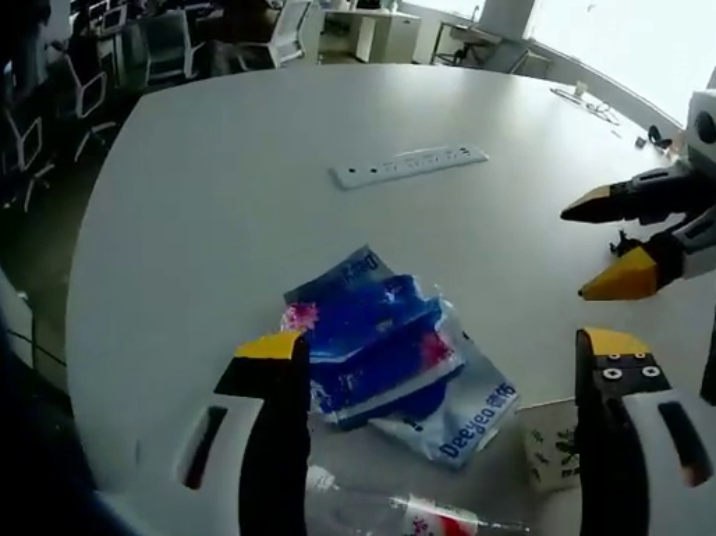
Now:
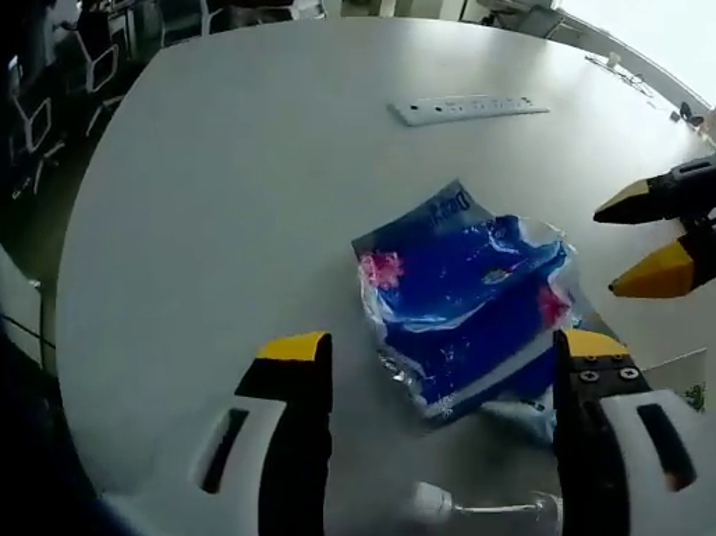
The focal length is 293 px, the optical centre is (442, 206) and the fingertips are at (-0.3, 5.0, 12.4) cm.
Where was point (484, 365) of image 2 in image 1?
[371, 390]
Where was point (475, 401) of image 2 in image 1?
[364, 417]
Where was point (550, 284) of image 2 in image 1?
[437, 331]
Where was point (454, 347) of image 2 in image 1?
[352, 376]
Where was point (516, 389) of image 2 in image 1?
[404, 410]
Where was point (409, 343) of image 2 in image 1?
[312, 370]
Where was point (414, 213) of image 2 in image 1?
[329, 273]
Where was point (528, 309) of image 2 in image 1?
[410, 352]
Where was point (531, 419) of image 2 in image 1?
[409, 437]
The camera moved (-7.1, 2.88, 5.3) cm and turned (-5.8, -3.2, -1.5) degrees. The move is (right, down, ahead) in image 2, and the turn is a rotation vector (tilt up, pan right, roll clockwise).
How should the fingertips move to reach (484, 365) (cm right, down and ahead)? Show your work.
In image 1: (371, 390)
Lens distortion: too large to triangulate
Depth ≈ 15.0 cm
Right of the camera ≈ 2.4 cm
Down from the camera ≈ 9.2 cm
Offset = (right, down, depth) - fingertips = (2.4, 9.2, 15.0) - (-0.3, 5.0, 12.4) = (2.7, 4.2, 2.6) cm
Between the fingers? no
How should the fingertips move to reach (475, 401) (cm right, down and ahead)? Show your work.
In image 1: (364, 417)
Lens distortion: too large to triangulate
Depth ≈ 14.0 cm
Right of the camera ≈ 1.9 cm
Down from the camera ≈ 11.2 cm
Offset = (right, down, depth) - fingertips = (1.9, 11.2, 14.0) - (-0.3, 5.0, 12.4) = (2.2, 6.2, 1.6) cm
Between the fingers? no
